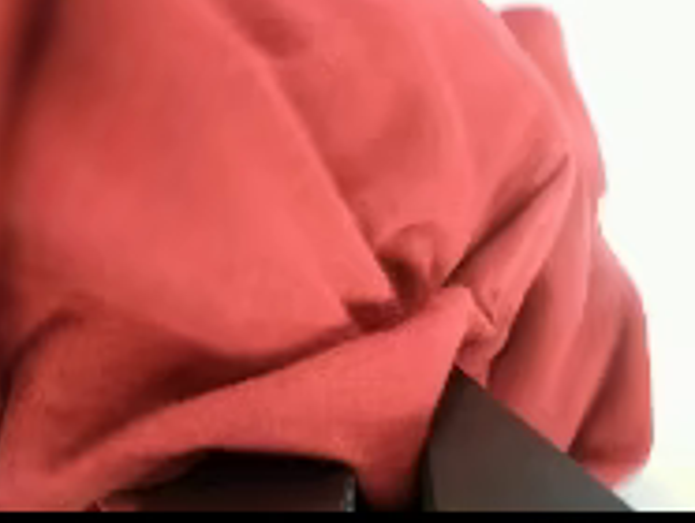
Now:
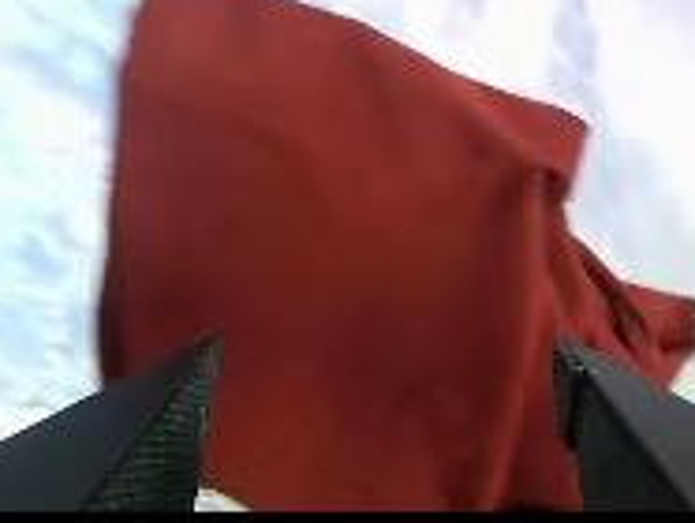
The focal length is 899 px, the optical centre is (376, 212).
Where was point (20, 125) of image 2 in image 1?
out of view
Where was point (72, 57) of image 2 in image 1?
out of view
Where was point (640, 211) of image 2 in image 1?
out of view
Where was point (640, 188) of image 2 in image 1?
out of view
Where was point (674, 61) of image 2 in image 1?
out of view
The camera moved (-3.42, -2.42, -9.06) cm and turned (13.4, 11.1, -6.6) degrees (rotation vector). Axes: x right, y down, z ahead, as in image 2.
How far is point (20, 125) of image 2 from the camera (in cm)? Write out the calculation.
Same point in image 1: out of view, so can't triangulate
Estimated depth ≈ 26.9 cm
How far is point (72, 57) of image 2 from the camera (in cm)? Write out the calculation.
Same point in image 1: out of view, so can't triangulate
Estimated depth ≈ 27.6 cm
